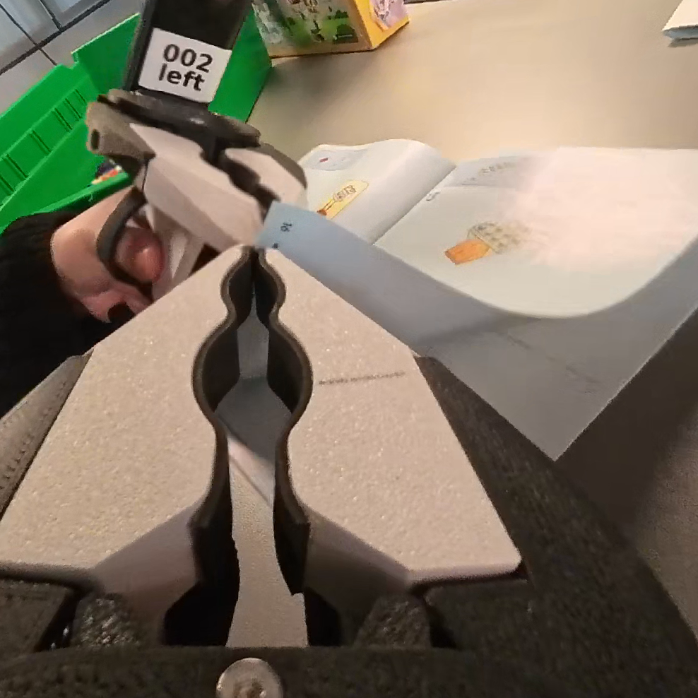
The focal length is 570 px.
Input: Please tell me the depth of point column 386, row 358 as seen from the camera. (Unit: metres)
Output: 0.099 m from the camera.
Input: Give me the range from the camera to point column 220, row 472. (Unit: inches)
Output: It's 3.0 in away.
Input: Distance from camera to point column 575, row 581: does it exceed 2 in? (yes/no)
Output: yes
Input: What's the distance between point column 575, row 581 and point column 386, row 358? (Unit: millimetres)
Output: It comes to 42 mm.
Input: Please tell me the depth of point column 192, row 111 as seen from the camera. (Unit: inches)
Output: About 10.2 in.
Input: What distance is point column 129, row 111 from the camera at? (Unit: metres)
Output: 0.219 m or so.
